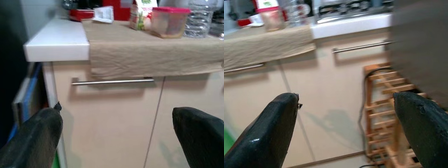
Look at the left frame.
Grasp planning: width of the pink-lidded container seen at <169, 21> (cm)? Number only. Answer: 8.6
